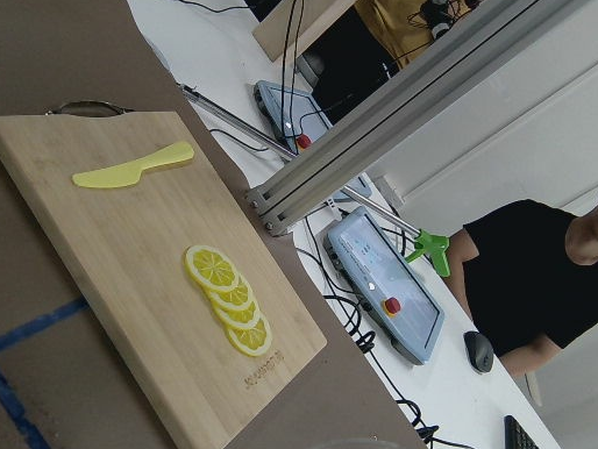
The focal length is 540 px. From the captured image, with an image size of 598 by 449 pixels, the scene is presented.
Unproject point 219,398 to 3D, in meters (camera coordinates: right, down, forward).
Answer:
(-0.067, 0.147, 0.455)

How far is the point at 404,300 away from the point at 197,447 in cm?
69.2

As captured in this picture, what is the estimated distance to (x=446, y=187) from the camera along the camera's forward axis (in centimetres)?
250.8

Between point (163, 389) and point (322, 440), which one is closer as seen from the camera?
point (163, 389)

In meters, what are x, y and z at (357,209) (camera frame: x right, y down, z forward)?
(0.122, -0.030, 1.116)

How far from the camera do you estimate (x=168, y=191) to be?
1.819 feet

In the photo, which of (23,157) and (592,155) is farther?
(592,155)

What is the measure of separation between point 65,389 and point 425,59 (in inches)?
17.47

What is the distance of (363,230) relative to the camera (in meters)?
1.08

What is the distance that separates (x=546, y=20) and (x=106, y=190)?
43.5cm

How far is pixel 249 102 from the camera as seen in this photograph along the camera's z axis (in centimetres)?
108.8

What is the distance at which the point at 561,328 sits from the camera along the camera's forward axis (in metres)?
1.63

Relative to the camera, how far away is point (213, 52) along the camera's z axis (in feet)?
3.58

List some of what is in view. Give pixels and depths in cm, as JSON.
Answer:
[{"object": "operator", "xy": [567, 268], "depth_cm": 161.2}]

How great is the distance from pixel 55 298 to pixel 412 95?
39.1 centimetres

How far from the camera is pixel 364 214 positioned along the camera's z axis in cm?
113.1

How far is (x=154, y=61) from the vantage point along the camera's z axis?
70.4 centimetres

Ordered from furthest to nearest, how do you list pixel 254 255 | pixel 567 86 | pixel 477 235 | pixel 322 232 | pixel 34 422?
pixel 567 86, pixel 477 235, pixel 322 232, pixel 254 255, pixel 34 422
